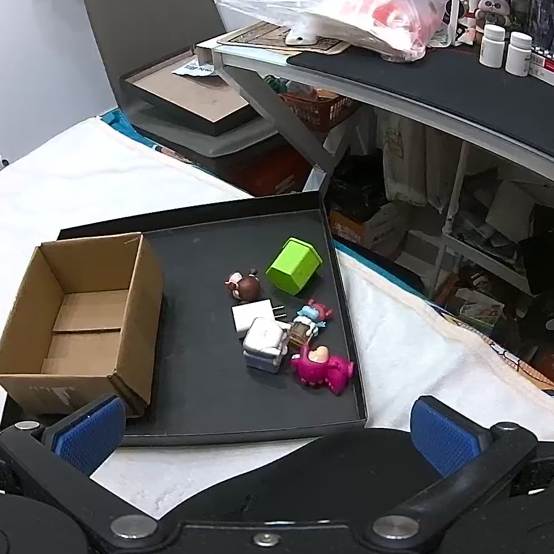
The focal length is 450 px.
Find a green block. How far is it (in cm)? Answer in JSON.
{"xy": [293, 266], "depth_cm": 49.9}
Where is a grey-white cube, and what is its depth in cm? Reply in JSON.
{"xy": [266, 343], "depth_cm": 44.2}
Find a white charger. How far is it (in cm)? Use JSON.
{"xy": [254, 315], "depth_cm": 49.1}
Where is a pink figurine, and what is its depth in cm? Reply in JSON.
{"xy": [322, 367], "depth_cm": 43.2}
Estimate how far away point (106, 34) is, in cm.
90.1
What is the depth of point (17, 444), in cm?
7.5
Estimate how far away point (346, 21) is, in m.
0.460
